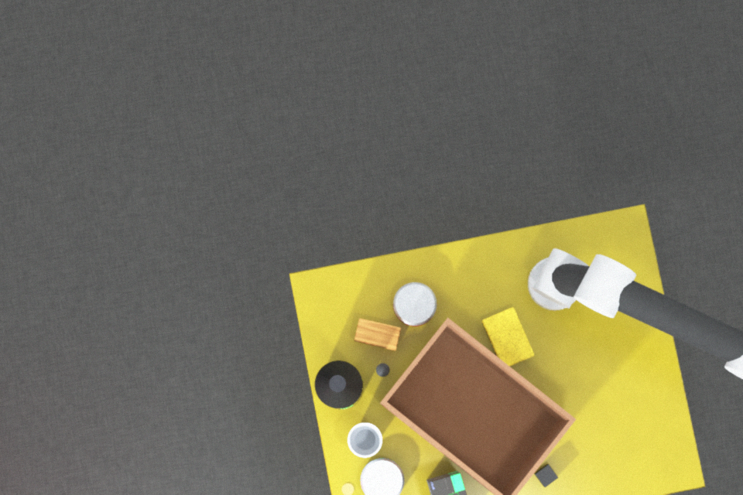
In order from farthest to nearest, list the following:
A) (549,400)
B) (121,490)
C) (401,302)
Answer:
(121,490), (401,302), (549,400)

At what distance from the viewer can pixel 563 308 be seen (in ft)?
11.060

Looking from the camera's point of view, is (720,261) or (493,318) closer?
(493,318)

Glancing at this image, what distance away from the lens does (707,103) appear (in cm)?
420.1

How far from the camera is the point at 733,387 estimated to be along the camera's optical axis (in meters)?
4.131

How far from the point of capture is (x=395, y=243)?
13.681 ft

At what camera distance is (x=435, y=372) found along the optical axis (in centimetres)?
338.8

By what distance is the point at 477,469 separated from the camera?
3369 mm

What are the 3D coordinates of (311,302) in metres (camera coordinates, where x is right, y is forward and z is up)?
(-0.119, 3.407, -0.108)

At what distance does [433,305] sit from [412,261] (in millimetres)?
105

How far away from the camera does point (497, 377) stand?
11.111 ft

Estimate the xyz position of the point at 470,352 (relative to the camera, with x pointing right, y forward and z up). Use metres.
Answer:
(0.194, 3.392, -0.206)

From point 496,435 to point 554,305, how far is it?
0.910 feet

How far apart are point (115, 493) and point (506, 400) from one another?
3.858 feet

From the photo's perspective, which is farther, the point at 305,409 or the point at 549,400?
the point at 305,409

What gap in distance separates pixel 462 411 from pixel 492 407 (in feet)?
0.196

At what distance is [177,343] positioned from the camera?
4.148 meters
